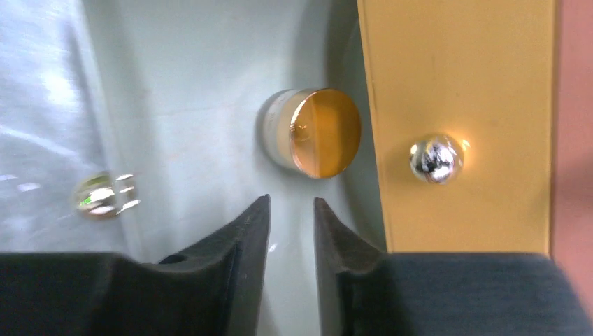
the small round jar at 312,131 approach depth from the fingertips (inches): 2
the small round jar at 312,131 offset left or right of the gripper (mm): right: 11
